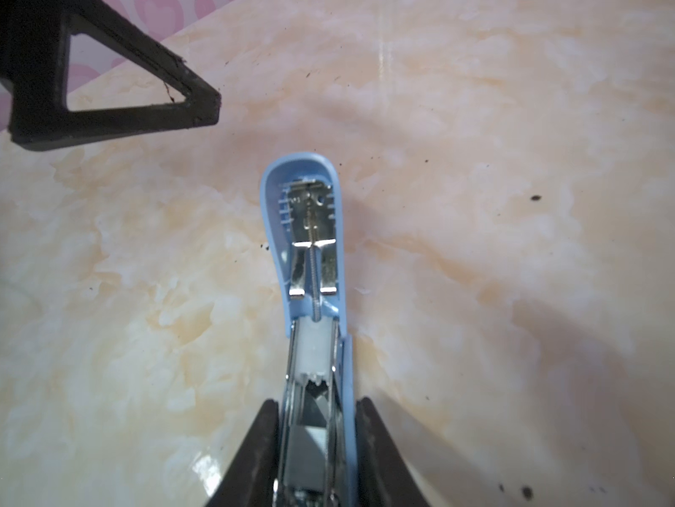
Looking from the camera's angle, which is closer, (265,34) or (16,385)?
(16,385)

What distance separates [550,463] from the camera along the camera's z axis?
8.9 cm

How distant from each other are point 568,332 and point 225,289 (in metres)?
0.138

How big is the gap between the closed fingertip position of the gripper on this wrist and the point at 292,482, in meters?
0.018

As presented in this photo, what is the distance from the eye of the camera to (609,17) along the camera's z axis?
20.7 cm

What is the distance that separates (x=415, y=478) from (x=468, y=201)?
0.359 feet

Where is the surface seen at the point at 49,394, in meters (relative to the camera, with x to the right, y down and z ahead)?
(-0.129, 0.059, 0.116)

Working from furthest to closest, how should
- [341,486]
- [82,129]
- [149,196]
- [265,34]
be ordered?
1. [265,34]
2. [149,196]
3. [82,129]
4. [341,486]

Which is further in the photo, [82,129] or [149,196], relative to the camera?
[149,196]

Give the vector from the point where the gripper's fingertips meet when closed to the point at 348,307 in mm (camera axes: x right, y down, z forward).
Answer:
(13, -29, 27)

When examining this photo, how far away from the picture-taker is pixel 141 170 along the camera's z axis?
193mm

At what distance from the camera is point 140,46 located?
0.115 meters

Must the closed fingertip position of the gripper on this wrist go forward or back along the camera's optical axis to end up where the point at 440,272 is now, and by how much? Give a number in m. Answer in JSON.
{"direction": "forward", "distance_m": 0.031}

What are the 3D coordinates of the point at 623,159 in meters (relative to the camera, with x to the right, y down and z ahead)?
(0.133, -0.041, 0.143)

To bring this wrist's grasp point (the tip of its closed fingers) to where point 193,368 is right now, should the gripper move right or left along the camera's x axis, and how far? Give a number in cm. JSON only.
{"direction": "left", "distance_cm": 5.3}

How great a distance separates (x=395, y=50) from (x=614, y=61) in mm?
134

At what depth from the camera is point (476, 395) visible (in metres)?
0.100

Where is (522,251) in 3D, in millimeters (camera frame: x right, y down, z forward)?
(77, -1, 125)

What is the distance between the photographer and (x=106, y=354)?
4.85 inches

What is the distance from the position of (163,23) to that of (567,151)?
501 mm

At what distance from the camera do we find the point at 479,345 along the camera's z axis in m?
0.108

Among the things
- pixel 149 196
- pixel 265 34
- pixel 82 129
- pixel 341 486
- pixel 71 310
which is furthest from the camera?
pixel 265 34

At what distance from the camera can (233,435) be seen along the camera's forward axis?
3.97 inches

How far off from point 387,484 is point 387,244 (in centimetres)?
8.9

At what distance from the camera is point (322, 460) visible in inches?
3.29

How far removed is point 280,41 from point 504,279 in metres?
0.277
